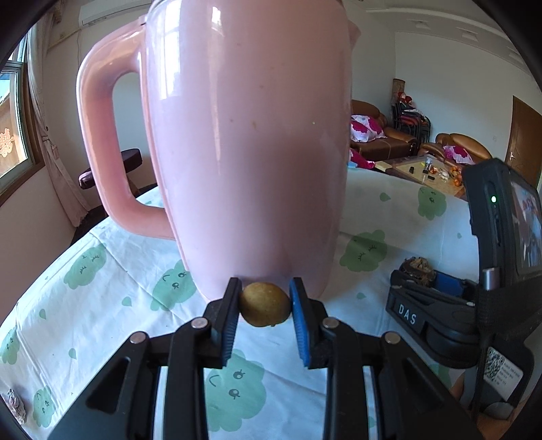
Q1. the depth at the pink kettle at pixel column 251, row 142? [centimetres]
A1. about 8.2 cm

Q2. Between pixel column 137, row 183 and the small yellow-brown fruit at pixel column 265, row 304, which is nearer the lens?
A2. the small yellow-brown fruit at pixel column 265, row 304

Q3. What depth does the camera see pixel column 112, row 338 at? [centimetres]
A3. about 13.3 cm

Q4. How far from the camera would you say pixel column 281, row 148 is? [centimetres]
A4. about 8.6 cm

